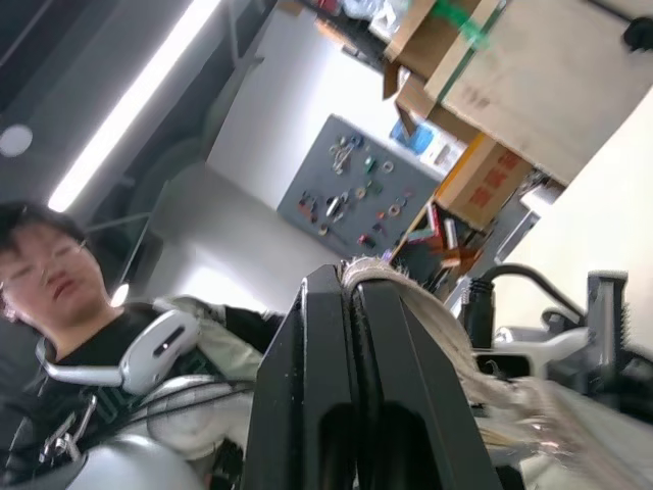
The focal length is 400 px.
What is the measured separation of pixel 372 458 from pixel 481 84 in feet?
3.402

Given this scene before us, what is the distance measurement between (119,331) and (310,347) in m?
0.732

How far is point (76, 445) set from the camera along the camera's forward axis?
0.894ft

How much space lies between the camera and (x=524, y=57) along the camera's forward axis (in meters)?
0.877

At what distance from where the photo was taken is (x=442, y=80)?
3.153 ft

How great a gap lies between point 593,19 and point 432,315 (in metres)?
0.999

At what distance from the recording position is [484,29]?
879 millimetres

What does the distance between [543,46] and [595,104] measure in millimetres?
169

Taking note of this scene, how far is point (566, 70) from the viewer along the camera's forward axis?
857mm

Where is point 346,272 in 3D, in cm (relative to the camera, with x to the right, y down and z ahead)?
(0.6, 0.6, 9.2)

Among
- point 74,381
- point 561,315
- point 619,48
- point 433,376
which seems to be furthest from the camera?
point 619,48

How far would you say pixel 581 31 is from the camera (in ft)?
2.690

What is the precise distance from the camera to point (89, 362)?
65.7cm

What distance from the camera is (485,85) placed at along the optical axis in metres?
0.935

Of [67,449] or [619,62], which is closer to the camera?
[67,449]

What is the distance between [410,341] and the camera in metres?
0.069

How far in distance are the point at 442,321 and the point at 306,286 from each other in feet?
0.129

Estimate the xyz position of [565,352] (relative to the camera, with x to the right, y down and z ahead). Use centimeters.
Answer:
(11.8, 5.1, 19.1)

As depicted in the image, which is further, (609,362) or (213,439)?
(213,439)

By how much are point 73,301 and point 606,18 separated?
1.138 meters

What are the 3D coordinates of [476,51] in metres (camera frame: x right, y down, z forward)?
(0.357, -0.447, 0.911)

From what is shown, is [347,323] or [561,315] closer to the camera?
[347,323]

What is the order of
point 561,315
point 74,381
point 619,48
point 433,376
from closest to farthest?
point 433,376
point 561,315
point 74,381
point 619,48
